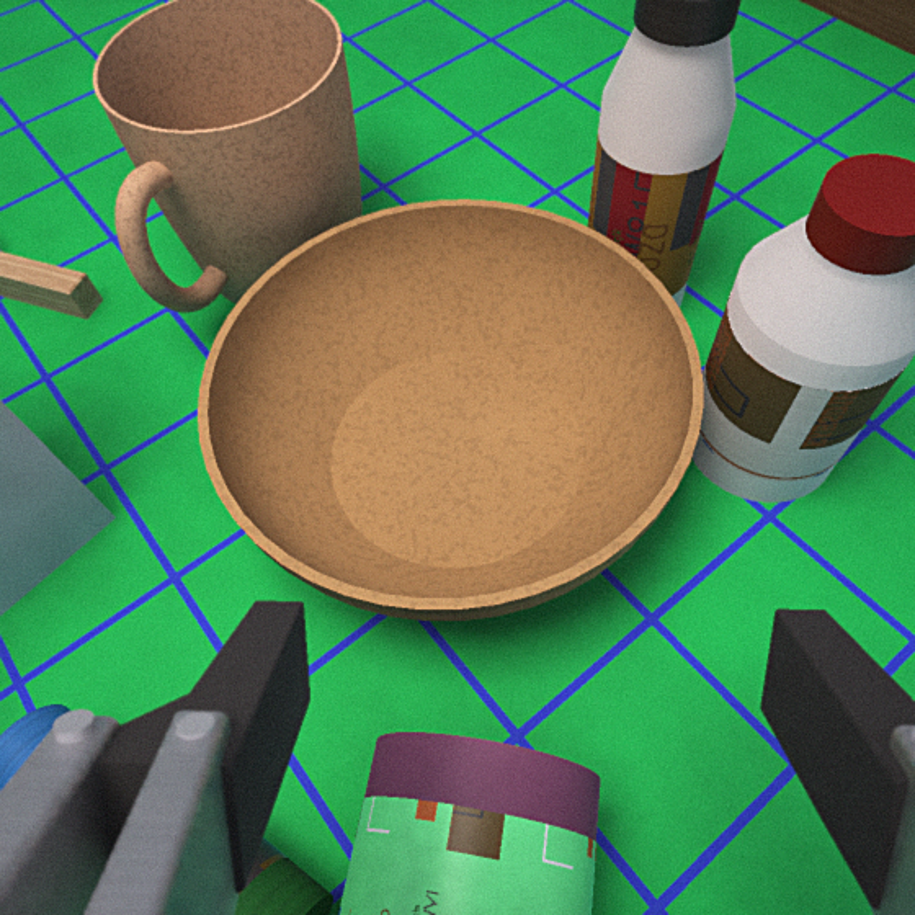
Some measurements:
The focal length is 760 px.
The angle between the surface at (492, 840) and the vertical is 81°.
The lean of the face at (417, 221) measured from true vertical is 5°.
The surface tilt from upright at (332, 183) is 4°.
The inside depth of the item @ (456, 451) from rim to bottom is 4.9 cm.
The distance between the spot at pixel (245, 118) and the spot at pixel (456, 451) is 18.1 cm.
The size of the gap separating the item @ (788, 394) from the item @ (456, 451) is 0.6 cm.
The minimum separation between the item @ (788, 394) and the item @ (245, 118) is 15.1 cm.
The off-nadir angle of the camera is 31°.
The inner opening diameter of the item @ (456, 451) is 15.5 cm.
